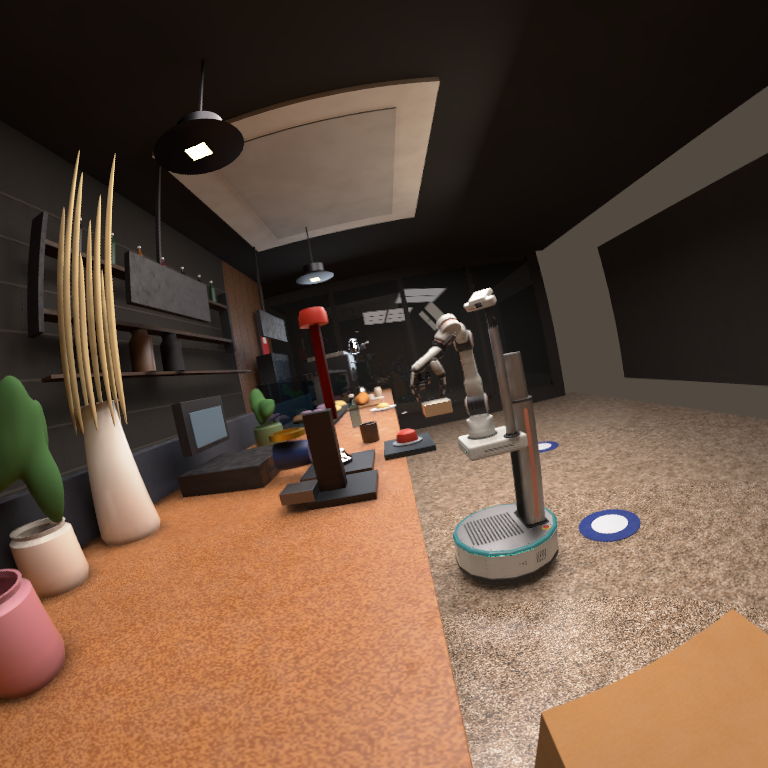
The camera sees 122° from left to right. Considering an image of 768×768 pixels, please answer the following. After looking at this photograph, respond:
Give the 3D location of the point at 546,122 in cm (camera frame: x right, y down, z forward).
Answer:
(146.6, -236.0, 240.6)

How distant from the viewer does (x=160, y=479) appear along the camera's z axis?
1.265 meters

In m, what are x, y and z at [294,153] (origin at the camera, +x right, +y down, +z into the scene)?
(-0.717, -1.847, 2.409)

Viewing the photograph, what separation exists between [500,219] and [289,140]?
3763 mm

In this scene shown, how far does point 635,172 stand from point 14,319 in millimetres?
6193

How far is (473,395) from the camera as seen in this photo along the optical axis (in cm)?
187.2

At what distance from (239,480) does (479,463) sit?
10.827 ft

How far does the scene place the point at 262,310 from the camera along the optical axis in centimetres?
416.7

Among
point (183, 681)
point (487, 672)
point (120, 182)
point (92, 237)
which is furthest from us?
point (120, 182)

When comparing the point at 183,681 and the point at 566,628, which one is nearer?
the point at 183,681

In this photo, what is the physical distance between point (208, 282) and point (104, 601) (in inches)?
161.10

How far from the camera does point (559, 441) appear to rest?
4063mm

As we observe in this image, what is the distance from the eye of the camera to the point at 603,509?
85.30 inches

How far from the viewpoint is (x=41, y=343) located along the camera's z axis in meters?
1.381

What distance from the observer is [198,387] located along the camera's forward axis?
10.838 feet

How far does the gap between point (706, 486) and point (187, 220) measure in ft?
17.009

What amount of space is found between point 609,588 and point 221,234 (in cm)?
467.4

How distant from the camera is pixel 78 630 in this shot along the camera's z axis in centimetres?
36.9

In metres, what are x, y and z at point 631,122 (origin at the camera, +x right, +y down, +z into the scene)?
(2.409, -2.545, 2.239)

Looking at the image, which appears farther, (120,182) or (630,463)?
(630,463)

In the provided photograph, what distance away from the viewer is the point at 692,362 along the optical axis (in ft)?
16.007

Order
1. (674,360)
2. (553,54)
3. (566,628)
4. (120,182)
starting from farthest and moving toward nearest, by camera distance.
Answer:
(674,360)
(120,182)
(553,54)
(566,628)

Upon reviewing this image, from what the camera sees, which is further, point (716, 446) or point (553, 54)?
point (716, 446)
